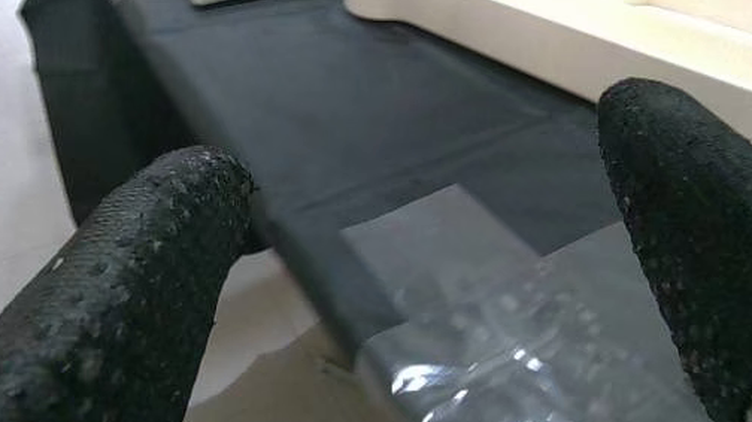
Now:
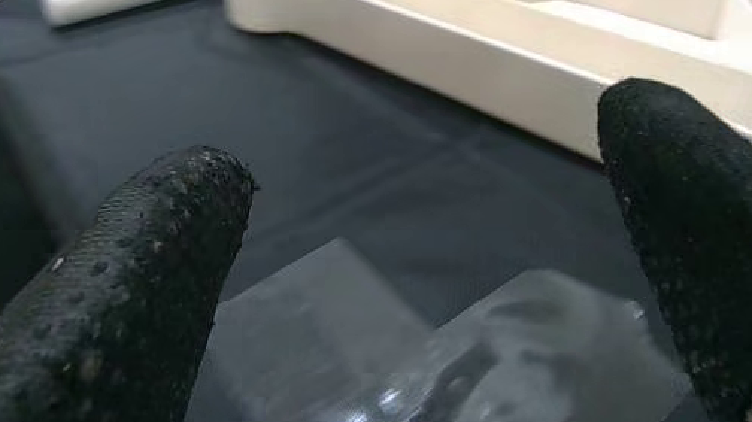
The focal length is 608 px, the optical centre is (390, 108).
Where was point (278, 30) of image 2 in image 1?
[389, 18]
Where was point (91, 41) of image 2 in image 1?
[228, 18]
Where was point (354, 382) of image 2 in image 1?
[477, 288]
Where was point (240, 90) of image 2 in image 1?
[361, 64]
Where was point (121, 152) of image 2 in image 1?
[266, 107]
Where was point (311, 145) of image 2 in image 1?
[426, 111]
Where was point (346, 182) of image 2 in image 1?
[459, 143]
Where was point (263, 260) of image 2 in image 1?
[394, 195]
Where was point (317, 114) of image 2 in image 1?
[429, 87]
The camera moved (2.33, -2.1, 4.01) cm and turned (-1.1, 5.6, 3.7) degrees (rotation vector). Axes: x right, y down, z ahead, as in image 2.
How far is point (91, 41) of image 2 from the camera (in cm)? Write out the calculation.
In image 1: (228, 18)
Lens distortion: small
Without the rotation = (228, 18) rotated by (1.1, -5.6, -3.7) degrees = (156, 16)
Disparity in x = 156 − 91 = 65 px
Pixels from centre = 156 − 390 = -234 px
Depth = (focal length × move right − pixels from centre × move ahead) / disparity = (608 × 2.33 − (-234) × 4.01) / 65 = (1416.64 − (-938.34)) / 65 = 2354.98 / 65 = 36.2 cm
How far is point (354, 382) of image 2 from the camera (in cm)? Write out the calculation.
In image 1: (477, 288)
Lens distortion: small
Without the rotation = (477, 288) rotated by (1.1, -5.6, -3.7) degrees = (428, 270)
Disparity in y = 270 − 382 = -112 px
Pixels from centre = 270 − 108 = 162 px
Depth = (focal length × move down − pixels from centre × move ahead) / disparity = (608 × (-2.1) − 162 × 4.01) / (-112) = (-1276.8 − 649.62) / (-112) = -1926.42 / (-112) = 17.2 cm
